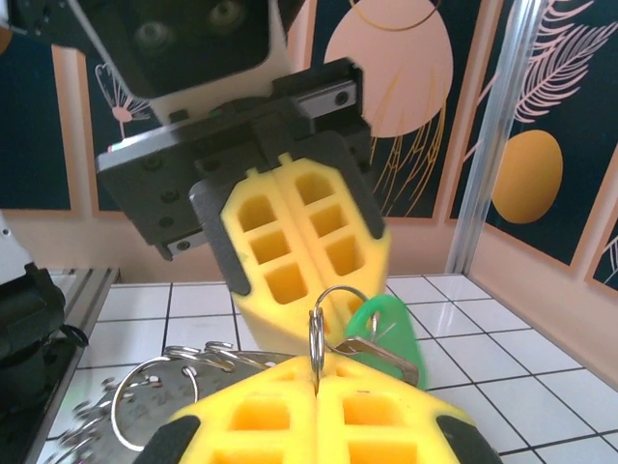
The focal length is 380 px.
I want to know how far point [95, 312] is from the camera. 57 centimeters
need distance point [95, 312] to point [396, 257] 59 centimeters
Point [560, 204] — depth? 65 centimeters
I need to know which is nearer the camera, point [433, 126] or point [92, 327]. point [92, 327]
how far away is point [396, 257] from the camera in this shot 84 centimeters
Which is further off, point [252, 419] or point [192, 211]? point [192, 211]
